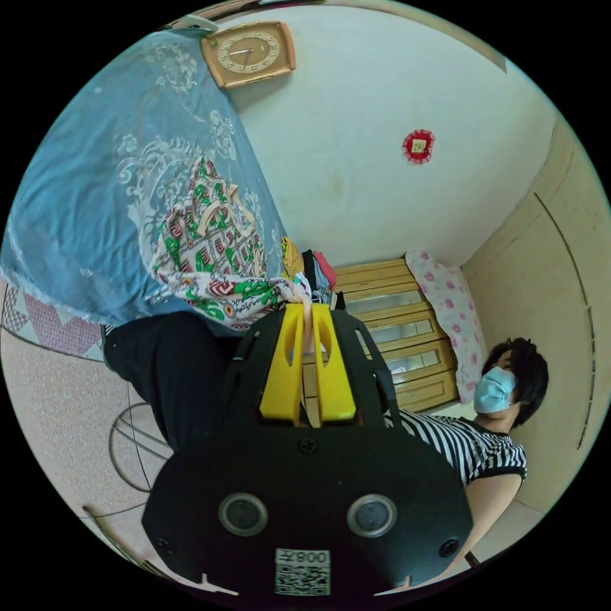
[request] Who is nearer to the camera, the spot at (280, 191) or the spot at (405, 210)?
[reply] The spot at (280, 191)
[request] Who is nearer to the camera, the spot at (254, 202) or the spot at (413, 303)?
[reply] The spot at (254, 202)
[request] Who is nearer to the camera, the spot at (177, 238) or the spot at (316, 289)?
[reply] The spot at (177, 238)
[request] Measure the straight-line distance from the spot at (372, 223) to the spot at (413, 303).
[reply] Around 114 cm
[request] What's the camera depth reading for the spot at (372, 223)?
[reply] Around 166 cm
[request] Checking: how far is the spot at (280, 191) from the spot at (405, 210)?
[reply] Around 122 cm
